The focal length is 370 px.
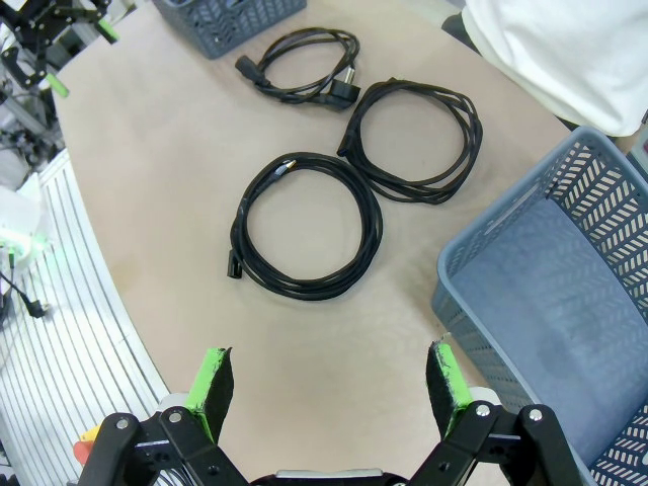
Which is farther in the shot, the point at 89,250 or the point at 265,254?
the point at 89,250

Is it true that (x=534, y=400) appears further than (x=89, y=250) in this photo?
No

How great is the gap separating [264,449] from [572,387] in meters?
0.333

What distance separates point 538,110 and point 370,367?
0.396 m

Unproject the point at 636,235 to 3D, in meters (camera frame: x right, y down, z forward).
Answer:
(0.316, -0.015, 0.273)

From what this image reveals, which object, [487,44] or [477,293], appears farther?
[487,44]

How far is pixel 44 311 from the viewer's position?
1.910ft

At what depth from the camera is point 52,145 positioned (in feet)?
4.261

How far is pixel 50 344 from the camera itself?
1.856 feet

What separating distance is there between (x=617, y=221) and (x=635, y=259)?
0.050 metres

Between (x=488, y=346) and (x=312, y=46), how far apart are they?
47.9cm

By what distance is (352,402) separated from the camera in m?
0.342

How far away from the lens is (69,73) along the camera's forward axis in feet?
1.973

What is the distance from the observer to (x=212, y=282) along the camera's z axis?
40.1cm

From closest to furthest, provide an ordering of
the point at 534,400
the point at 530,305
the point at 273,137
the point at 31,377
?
the point at 534,400, the point at 530,305, the point at 273,137, the point at 31,377

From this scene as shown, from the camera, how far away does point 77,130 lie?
0.528 metres

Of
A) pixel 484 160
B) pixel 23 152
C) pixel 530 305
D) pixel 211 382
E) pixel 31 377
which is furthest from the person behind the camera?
pixel 23 152

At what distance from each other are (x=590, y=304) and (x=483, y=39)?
0.376 m

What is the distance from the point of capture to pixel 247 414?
0.352 metres

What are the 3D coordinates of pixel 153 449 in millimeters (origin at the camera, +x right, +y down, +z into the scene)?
(-46, 54, 82)

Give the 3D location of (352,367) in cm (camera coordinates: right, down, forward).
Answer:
(2.9, 11.6, 35.3)

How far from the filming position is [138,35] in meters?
0.592

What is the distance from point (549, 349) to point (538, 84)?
331mm
